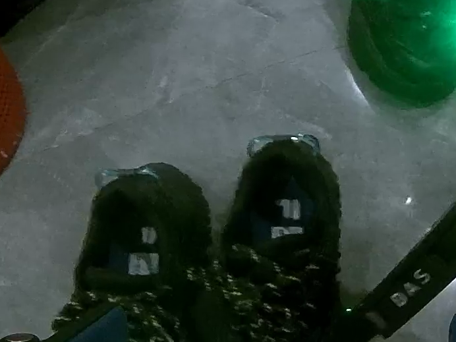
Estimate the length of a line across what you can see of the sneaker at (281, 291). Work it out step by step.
True size ≈ 8.5 cm
Edges: (214, 291), (338, 291)
Apparent size = 338 − 214 = 124 px
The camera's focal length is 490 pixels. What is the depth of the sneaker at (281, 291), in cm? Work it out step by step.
Distance from the camera = focal length × true size ÷ apparent size = 490 × 8.5 ÷ 124 = 33.6 cm
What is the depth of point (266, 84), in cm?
49.8
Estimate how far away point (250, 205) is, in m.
0.351
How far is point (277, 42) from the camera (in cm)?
51.8
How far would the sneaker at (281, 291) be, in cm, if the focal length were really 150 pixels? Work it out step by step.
Distance from the camera = focal length × true size ÷ apparent size = 150 × 8.5 ÷ 124 = 10.3 cm
